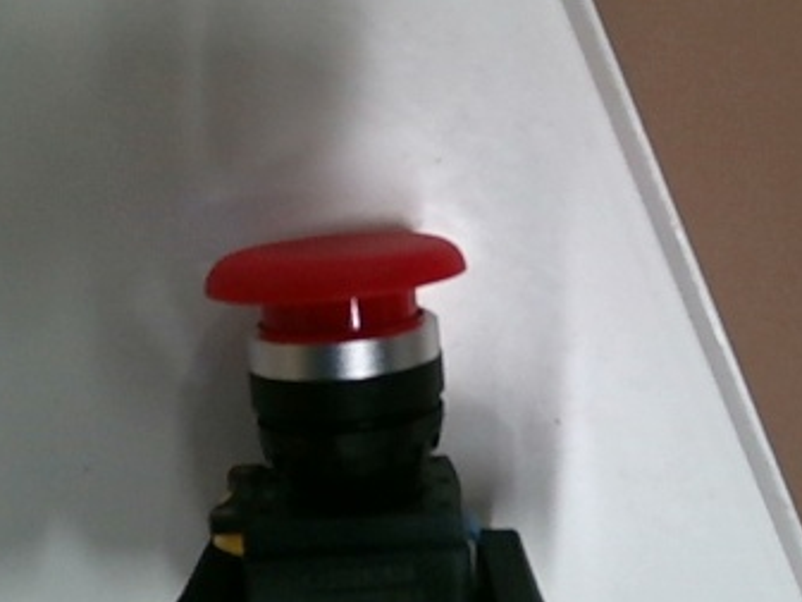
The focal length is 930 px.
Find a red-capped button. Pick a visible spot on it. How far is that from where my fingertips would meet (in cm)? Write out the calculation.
Where the fingertips would meet: pixel (377, 581), depth ≈ 16.4 cm
Red-capped button: pixel (332, 287), depth ≈ 13.4 cm
Ahead = object depth - fingertip depth = 13.4 - 16.4 = -3.0 cm
Right of the fingertips ≈ -0.4 cm
Down from the fingertips ≈ -5.4 cm
Distance = sqrt(ahead^2 + right^2 + down^2) = sqrt((-3.0)^2 + (-0.4)^2 + (-5.4)^2) = 6.2 cm
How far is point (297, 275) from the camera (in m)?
0.134
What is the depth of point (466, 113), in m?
0.162
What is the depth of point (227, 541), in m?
0.135
